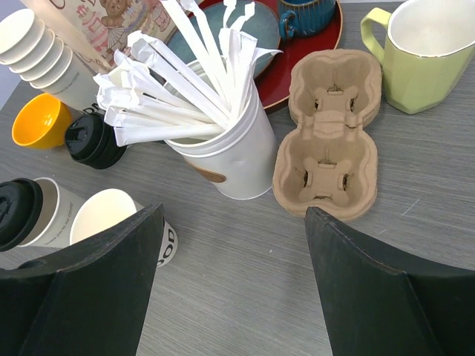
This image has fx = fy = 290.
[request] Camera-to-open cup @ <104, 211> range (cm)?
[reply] ~33cm
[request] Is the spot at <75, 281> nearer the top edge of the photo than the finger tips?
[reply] no
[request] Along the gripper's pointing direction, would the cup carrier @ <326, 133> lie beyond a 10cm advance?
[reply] yes
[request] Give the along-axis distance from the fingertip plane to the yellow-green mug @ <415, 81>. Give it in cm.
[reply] ~19cm
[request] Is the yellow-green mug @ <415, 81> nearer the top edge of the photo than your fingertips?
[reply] yes
